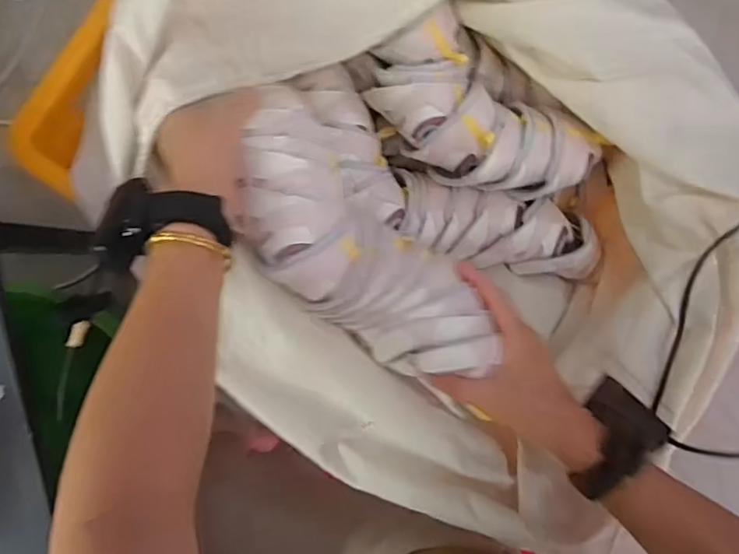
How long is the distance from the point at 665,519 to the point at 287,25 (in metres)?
0.515

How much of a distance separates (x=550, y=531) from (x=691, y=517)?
11.9 cm

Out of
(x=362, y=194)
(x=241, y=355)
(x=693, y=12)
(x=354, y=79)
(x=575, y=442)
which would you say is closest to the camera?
(x=575, y=442)

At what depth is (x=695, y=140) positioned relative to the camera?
0.569 metres

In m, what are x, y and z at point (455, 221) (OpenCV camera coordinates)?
(0.090, -0.059, 0.635)

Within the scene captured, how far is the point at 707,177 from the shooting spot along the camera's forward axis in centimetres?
57.4

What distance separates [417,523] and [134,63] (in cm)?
49.4

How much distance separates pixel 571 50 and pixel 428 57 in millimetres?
140

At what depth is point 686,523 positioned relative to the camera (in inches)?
17.71

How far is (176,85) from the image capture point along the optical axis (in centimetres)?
49.7

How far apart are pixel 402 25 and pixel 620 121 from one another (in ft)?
0.756

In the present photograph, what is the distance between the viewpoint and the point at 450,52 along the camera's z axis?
612mm

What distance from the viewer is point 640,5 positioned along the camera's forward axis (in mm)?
578

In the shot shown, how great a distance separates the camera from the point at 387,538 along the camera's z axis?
0.585m

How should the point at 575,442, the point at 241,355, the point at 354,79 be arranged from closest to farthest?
the point at 575,442 → the point at 241,355 → the point at 354,79

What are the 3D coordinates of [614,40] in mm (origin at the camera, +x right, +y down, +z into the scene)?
(234, -227, 577)

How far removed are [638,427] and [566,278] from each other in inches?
9.49

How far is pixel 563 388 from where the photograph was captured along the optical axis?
0.485 metres

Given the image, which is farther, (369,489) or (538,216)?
(538,216)

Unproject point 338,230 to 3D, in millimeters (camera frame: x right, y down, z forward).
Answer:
(-25, -37, 485)

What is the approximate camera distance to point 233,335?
0.514 metres

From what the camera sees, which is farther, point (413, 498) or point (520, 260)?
point (520, 260)
